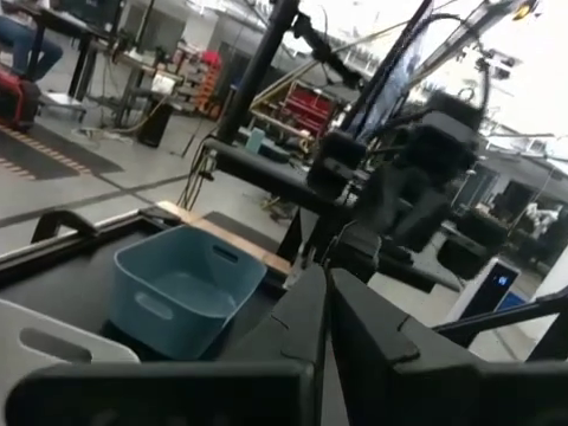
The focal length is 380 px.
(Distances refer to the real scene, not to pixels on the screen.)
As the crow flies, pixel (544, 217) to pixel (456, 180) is 476.6 cm.
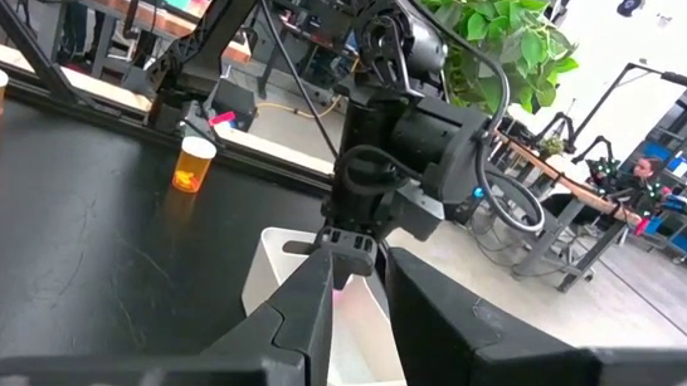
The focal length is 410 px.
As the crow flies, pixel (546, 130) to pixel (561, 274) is 119.8 cm.
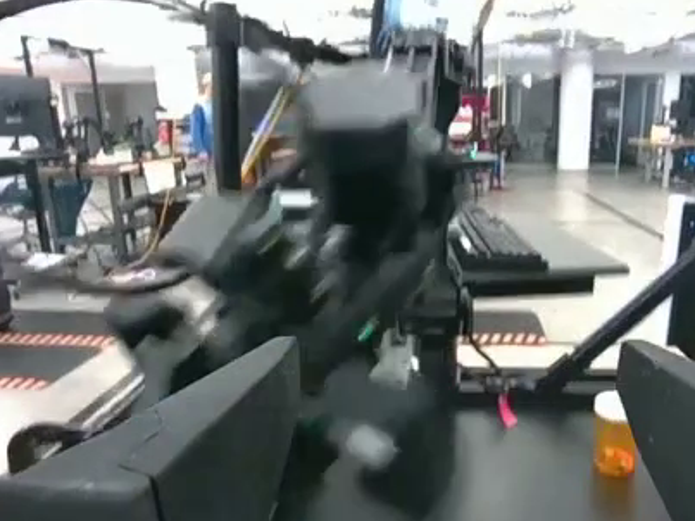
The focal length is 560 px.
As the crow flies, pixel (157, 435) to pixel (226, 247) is 16.3 cm.
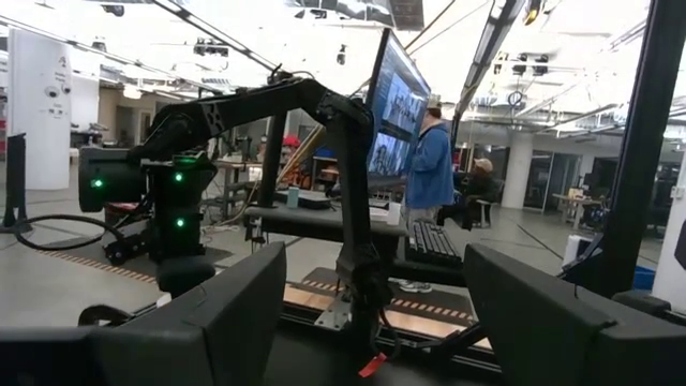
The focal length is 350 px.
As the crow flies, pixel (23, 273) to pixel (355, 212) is 298.9 cm.
